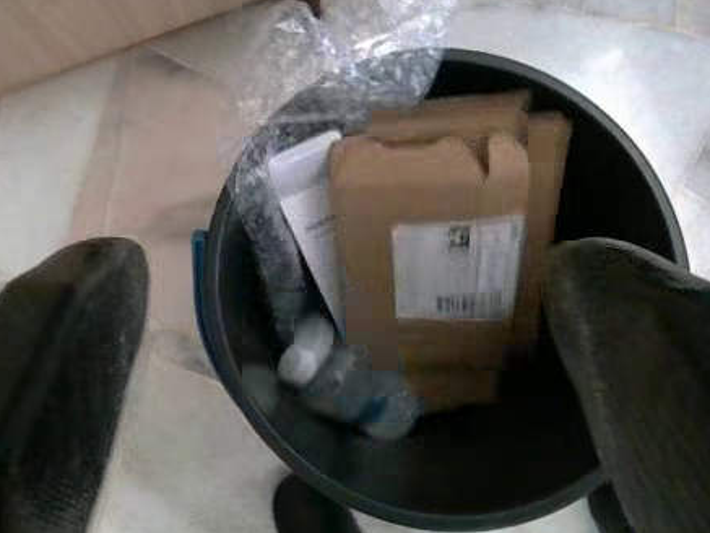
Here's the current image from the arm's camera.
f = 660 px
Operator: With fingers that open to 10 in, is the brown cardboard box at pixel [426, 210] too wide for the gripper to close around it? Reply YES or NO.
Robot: NO.
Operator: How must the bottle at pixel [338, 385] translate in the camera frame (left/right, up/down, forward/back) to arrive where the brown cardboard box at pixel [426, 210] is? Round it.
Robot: Right by 2 in, then up by 6 in, then back by 3 in.
